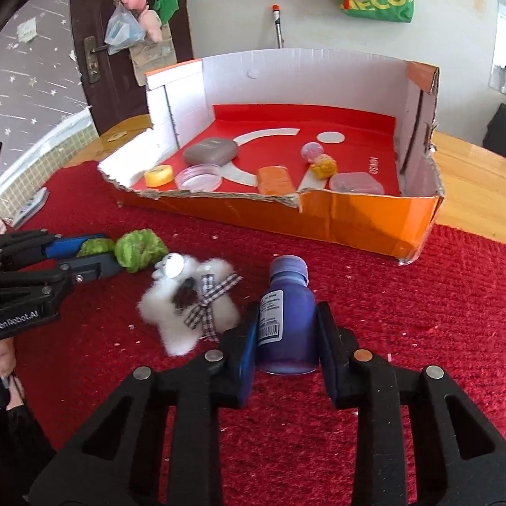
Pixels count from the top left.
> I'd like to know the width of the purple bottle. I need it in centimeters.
2.6
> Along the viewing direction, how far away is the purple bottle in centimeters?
10.0
